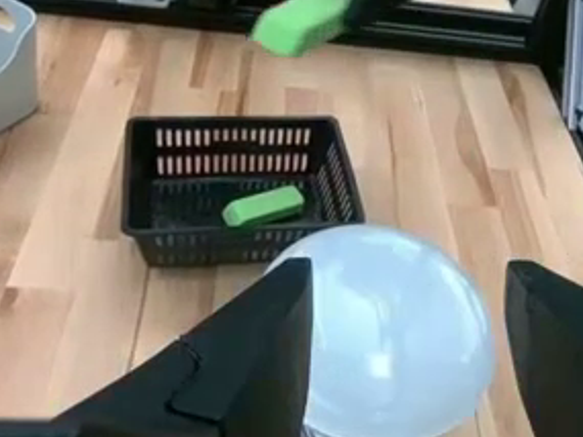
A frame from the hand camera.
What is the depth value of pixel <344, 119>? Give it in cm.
roughly 59 centimetres
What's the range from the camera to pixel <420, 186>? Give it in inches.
roughly 21 inches
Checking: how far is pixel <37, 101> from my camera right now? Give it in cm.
roughly 56 centimetres
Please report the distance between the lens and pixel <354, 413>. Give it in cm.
roughly 22 centimetres
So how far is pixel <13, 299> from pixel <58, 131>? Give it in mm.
roughly 161 millimetres
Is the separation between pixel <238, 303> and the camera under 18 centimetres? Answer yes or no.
yes
